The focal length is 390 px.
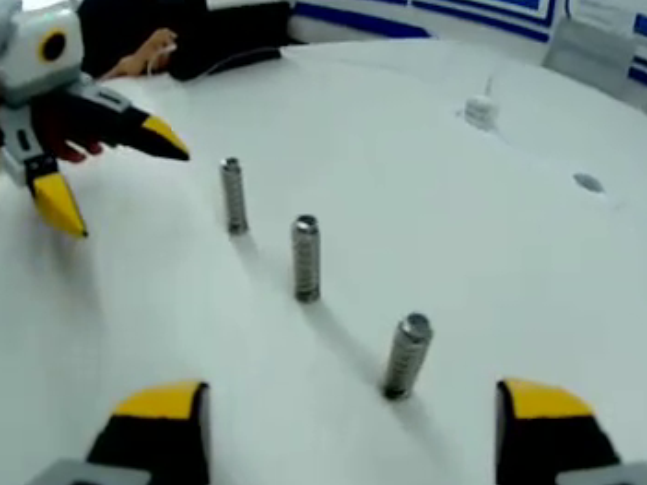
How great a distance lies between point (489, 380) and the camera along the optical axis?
192 mm

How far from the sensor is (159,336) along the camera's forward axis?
213mm

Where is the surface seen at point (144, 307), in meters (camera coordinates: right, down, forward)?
(-0.115, 0.043, 0.229)

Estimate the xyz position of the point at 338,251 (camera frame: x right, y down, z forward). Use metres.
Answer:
(0.010, 0.007, 0.276)

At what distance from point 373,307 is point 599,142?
1.610ft

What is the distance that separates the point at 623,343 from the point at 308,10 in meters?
4.444

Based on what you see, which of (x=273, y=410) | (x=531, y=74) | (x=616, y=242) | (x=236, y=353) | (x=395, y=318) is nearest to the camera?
(x=273, y=410)

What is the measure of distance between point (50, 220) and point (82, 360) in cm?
8.6

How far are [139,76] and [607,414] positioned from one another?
2.702 ft

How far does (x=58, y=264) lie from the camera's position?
0.252m

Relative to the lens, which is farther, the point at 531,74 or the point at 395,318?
the point at 531,74

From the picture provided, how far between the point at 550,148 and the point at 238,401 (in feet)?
1.520

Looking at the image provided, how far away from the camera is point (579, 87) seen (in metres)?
0.734

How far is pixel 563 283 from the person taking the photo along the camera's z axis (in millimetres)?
248

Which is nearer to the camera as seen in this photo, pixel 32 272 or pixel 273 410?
pixel 273 410

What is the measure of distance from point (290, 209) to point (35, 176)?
0.198 meters

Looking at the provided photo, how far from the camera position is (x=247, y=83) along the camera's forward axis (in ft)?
1.894

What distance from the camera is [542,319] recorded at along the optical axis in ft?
0.733

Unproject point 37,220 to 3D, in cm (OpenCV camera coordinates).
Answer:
(-26.9, -1.2, 29.1)

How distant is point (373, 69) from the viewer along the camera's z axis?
663 millimetres

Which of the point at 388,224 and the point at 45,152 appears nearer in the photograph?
the point at 45,152

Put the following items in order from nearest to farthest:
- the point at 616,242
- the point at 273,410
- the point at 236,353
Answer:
the point at 273,410 → the point at 236,353 → the point at 616,242

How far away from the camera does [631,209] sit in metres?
0.327
